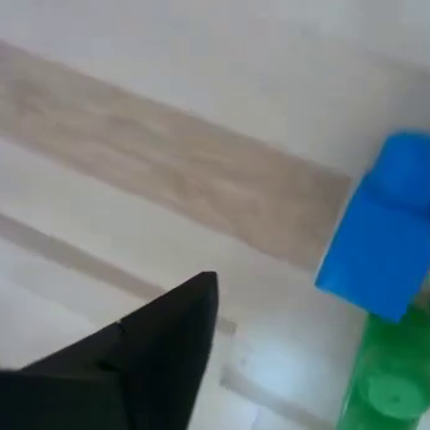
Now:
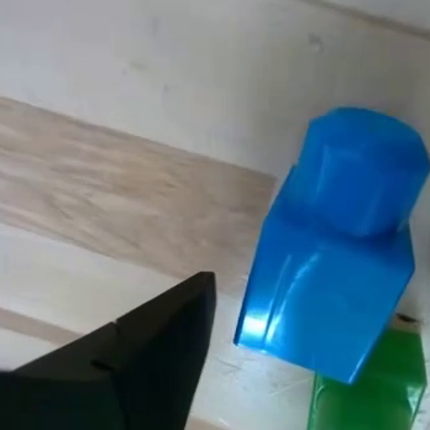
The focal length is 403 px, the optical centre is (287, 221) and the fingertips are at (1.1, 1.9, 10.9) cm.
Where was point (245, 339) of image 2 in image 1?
[320, 282]
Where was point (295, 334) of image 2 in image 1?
[357, 281]
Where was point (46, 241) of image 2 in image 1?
[167, 213]
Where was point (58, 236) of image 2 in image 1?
[177, 210]
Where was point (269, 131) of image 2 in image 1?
[353, 144]
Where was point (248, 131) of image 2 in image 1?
[339, 143]
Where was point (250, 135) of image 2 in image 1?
[339, 146]
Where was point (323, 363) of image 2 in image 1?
[374, 305]
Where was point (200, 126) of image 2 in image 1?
[304, 135]
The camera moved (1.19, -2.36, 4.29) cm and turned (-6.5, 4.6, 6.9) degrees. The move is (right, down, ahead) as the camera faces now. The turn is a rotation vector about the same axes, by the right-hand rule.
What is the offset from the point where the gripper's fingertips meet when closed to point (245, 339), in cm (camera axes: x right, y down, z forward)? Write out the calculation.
Match in image 1: (320, 282)
Lens distortion: small
With the camera's turn undone = (320, 282) rotated by (6.5, -4.6, -6.9) degrees = (292, 233)
Disparity in y = 233 - 339 = -106 px
Pixels from centre = 233 - 221 = 12 px
Depth = (focal length · move down - pixels from centre · move ahead) / disparity = (403 · (-2.36) - 12 · 4.29) / (-106) = (-951.08 - 51.48) / (-106) = -1002.56 / (-106) = 9.5 cm
Right of the camera = (x - centre x) · depth / focal length = (245 - 287) · 9.5 / 403 = -1.0 cm
Down from the camera = (y - centre y) · depth / focal length = (339 - 221) · 9.5 / 403 = 2.8 cm
Offset = (right, down, depth) - fingertips = (-1.0, 2.8, 9.5) - (1.1, 1.9, 10.9) = (-2.1, 0.9, -1.4) cm
Is that point where the fingertips would close? maybe
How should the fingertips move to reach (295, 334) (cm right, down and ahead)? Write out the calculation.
Match in image 1: (357, 281)
Lens distortion: small
With the camera's turn undone = (357, 281) rotated by (6.5, -4.6, -6.9) degrees = (327, 228)
Disparity in y = 228 - 334 = -106 px
Pixels from centre = 228 - 221 = 7 px
Depth = (focal length · move down - pixels from centre · move ahead) / disparity = (403 · (-2.36) - 7 · 4.29) / (-106) = (-951.08 - 30.03) / (-106) = -981.11 / (-106) = 9.3 cm
Right of the camera = (x - centre x) · depth / focal length = (295 - 287) · 9.3 / 403 = 0.2 cm
Down from the camera = (y - centre y) · depth / focal length = (334 - 221) · 9.3 / 403 = 2.6 cm
Offset = (right, down, depth) - fingertips = (0.2, 2.6, 9.3) - (1.1, 1.9, 10.9) = (-0.9, 0.7, -1.6) cm
Is that point where the fingertips would close? yes
